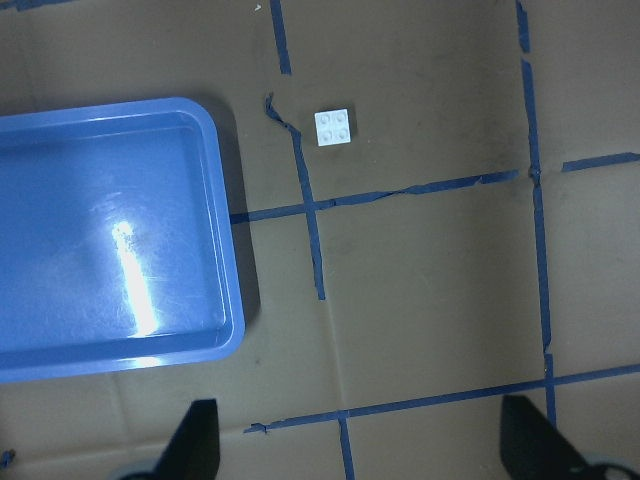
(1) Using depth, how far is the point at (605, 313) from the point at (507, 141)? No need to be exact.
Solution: ~9 in.
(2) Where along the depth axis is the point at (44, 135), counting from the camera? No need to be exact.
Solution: ~18 in.
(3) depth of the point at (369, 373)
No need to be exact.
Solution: ~20 in.
